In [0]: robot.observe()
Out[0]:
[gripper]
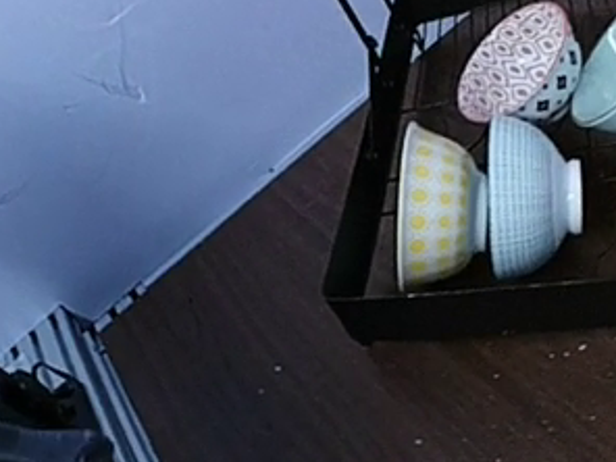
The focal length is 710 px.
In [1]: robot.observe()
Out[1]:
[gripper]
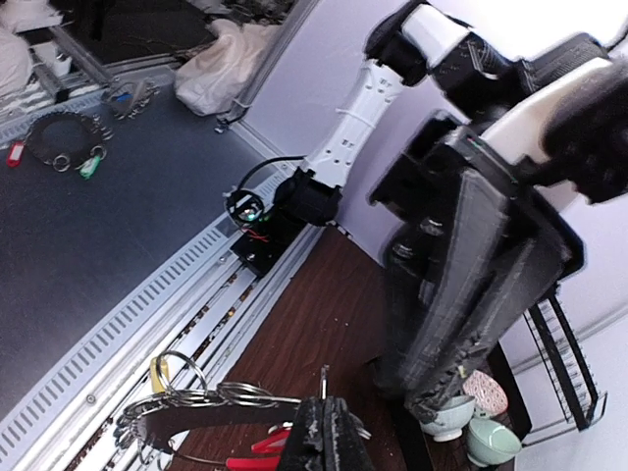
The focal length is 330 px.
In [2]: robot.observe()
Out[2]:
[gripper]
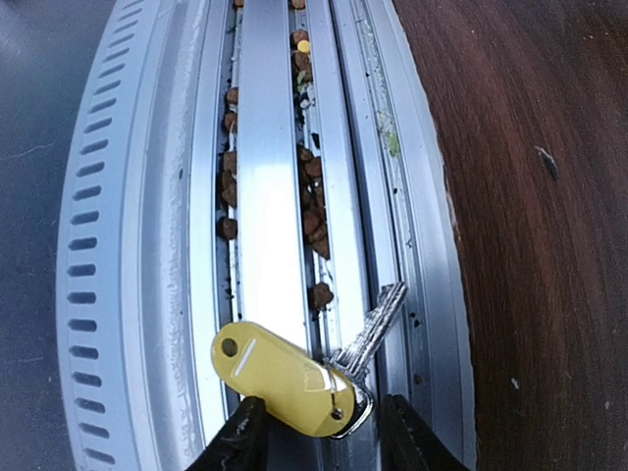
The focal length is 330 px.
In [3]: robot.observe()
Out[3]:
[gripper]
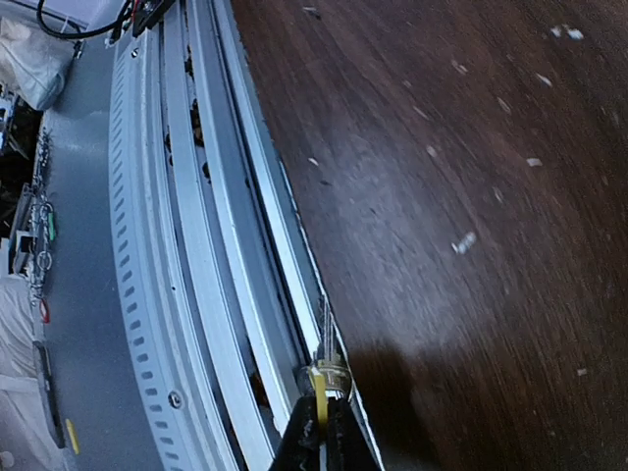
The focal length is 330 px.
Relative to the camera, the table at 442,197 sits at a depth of 10.0 cm.
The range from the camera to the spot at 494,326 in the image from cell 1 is 9.6 cm.
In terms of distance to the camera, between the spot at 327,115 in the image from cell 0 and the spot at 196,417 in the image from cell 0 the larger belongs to the spot at 327,115 in the image from cell 0.
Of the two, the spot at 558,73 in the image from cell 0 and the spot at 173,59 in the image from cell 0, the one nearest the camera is the spot at 558,73 in the image from cell 0.
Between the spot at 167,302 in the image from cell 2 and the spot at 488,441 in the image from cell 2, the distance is 11.9 cm.
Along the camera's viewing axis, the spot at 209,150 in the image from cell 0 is 74.4 cm out.
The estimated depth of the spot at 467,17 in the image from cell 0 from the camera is 72.3 cm.
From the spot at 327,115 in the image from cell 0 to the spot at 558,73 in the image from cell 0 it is 34.6 cm.
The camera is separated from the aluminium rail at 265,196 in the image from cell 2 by 10.9 cm.
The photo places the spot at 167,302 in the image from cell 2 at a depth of 10.4 cm.
